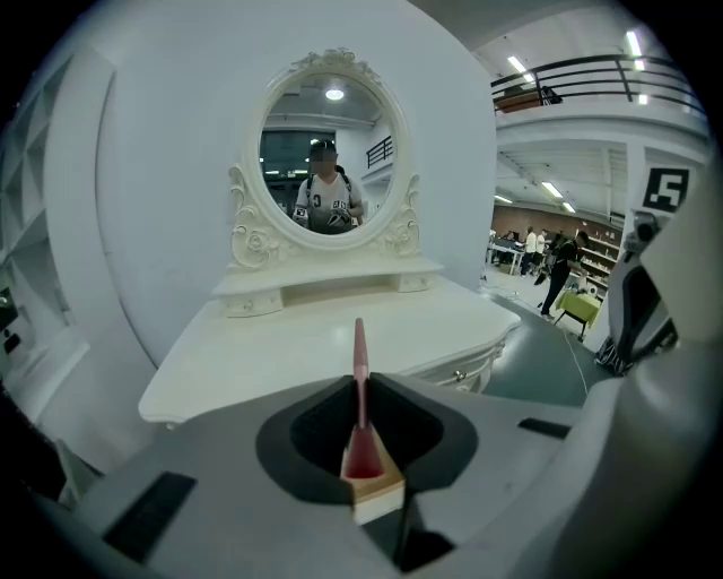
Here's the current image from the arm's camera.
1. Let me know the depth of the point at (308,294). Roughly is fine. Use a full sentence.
Looking through the camera, the point at (308,294) is about 56 cm away.
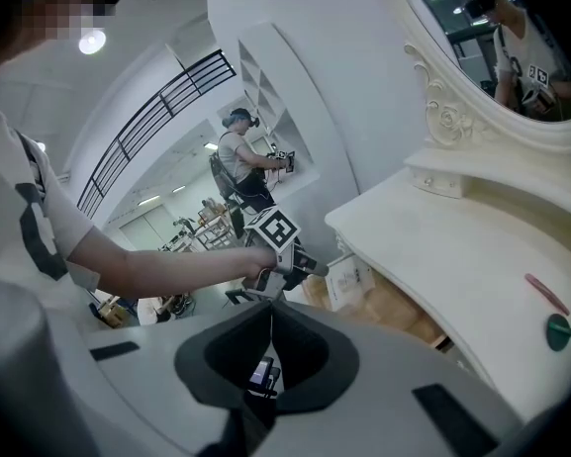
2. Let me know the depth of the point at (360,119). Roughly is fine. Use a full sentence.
Looking through the camera, the point at (360,119) is about 64 cm away.
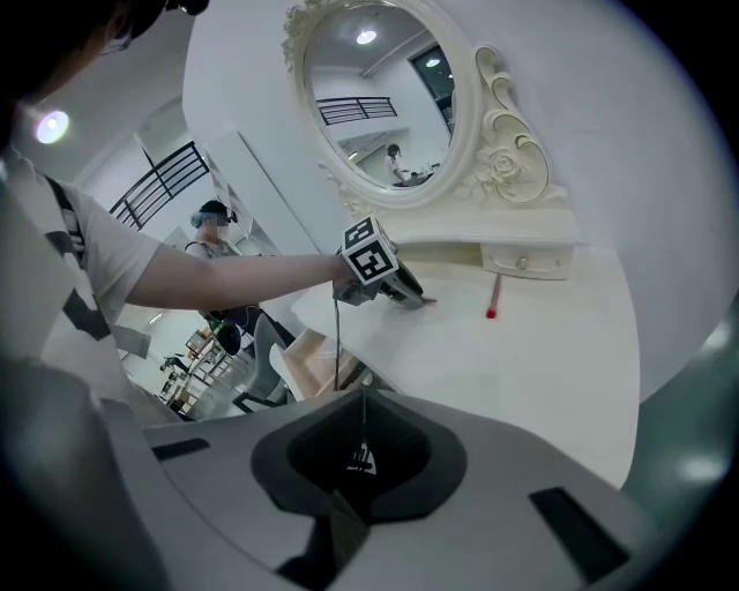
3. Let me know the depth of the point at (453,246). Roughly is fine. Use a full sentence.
Looking through the camera, the point at (453,246) is about 45 cm away.
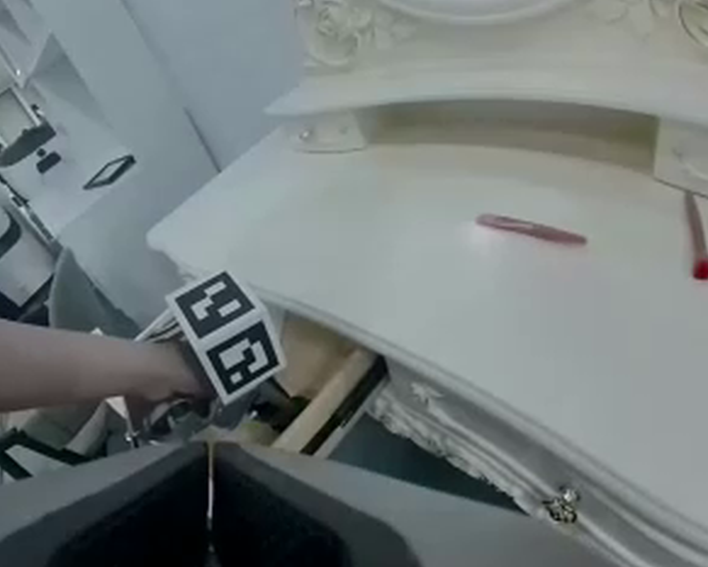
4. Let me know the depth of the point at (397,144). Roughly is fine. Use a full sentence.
Looking through the camera, the point at (397,144) is about 57 cm away.
